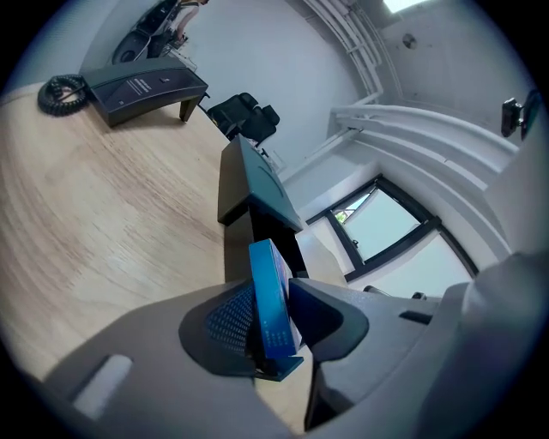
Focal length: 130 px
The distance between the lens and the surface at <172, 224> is 4.8 in.
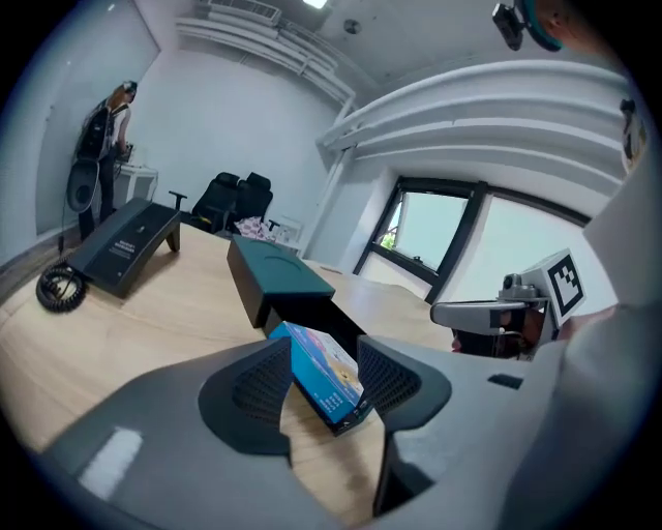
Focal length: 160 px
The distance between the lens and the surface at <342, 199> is 81.6 in.
